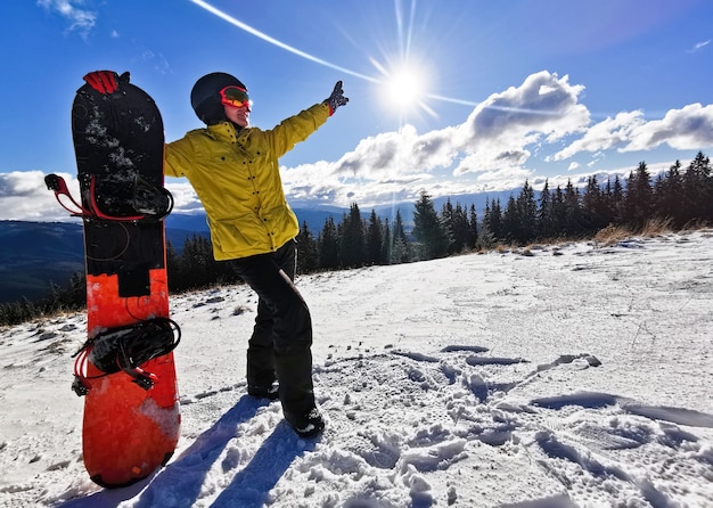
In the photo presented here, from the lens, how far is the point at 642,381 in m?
2.11

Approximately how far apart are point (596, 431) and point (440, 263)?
25.4 feet

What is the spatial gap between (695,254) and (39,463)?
8.19 meters

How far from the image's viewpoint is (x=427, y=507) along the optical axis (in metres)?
1.41

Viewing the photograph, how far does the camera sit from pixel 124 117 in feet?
6.96

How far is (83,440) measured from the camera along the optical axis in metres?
1.83

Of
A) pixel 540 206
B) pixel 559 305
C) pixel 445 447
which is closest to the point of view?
pixel 445 447

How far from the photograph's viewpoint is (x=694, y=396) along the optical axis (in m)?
1.85

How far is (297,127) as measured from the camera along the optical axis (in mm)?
2824

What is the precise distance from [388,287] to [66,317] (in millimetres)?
8292

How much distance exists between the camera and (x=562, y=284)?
502cm

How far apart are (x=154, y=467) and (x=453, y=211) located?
6586 centimetres

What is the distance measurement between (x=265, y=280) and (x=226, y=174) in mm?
748

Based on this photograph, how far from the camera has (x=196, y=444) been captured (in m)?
2.08

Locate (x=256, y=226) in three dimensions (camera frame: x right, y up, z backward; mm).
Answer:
(-653, 183, -2344)

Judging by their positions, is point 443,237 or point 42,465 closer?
point 42,465

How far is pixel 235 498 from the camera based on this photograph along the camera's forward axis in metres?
1.58

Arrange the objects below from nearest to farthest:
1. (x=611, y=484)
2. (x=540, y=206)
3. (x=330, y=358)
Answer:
(x=611, y=484) < (x=330, y=358) < (x=540, y=206)

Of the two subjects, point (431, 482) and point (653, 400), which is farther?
point (653, 400)

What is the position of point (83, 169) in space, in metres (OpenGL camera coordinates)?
(-1.49, 0.46, -1.95)

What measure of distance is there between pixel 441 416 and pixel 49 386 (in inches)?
139

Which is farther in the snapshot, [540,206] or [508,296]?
[540,206]

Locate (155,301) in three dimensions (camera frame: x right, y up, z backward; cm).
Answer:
(-118, -28, -209)
